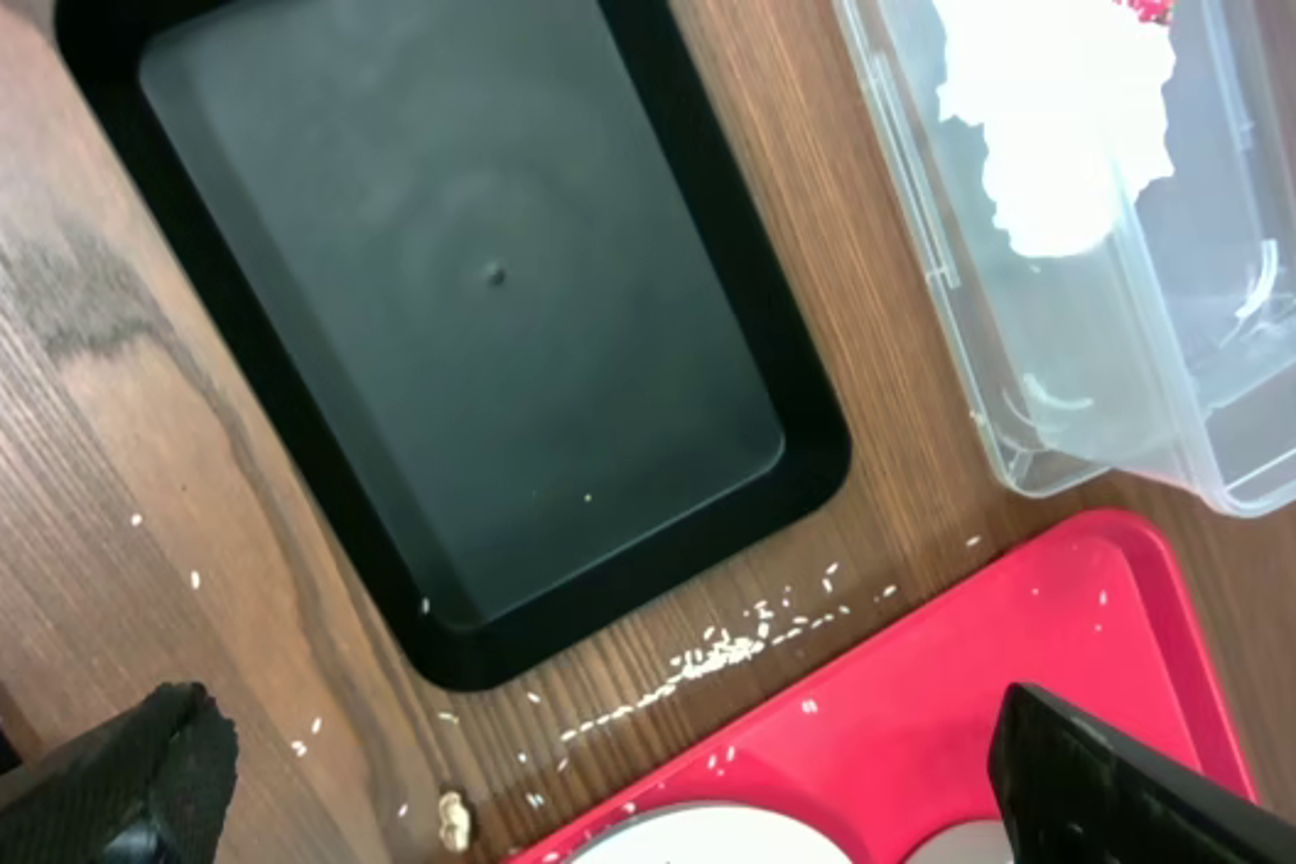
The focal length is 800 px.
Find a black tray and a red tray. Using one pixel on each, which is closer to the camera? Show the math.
Black tray: at (433, 170), depth ≈ 30.2 cm
Red tray: at (860, 752), depth ≈ 37.4 cm
Depths: 30.2 < 37.4
Answer: black tray
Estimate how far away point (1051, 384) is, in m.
0.350
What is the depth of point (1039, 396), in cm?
36.1
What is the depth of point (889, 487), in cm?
36.2
